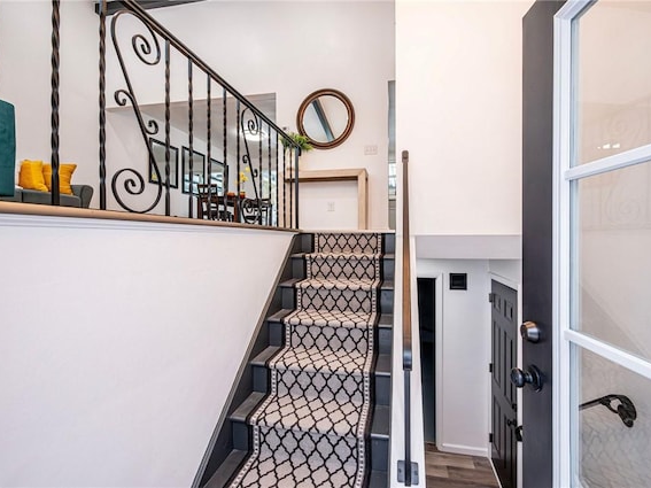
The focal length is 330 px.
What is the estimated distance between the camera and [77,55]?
4780 millimetres

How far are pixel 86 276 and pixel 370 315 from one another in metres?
1.56

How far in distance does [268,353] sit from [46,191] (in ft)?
7.89

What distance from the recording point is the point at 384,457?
1.48 m

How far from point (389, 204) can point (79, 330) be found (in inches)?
157

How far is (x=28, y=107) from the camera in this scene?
13.1 feet

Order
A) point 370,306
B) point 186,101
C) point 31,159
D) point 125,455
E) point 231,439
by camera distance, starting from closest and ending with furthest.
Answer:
1. point 125,455
2. point 231,439
3. point 370,306
4. point 31,159
5. point 186,101

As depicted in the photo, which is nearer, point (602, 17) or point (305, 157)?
point (602, 17)

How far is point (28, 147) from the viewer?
3.96 meters

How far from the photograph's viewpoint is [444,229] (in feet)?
7.41

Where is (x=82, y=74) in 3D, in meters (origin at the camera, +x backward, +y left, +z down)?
(-4.79, 3.39, -2.38)

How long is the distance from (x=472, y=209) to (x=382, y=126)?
2639 millimetres

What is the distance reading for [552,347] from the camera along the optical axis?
0.95m

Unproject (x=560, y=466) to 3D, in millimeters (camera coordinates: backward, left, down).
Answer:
(-908, -653, 617)

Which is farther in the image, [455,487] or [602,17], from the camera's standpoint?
[455,487]

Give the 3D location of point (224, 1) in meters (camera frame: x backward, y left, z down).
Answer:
(-4.84, 1.44, -3.47)

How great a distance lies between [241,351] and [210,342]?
0.32 metres

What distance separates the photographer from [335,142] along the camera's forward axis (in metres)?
4.59

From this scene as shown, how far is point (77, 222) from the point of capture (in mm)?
914

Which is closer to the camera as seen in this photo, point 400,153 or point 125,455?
point 125,455

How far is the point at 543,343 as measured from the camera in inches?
39.2

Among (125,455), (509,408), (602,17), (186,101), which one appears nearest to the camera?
(602,17)

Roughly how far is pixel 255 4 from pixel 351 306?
4.69 m
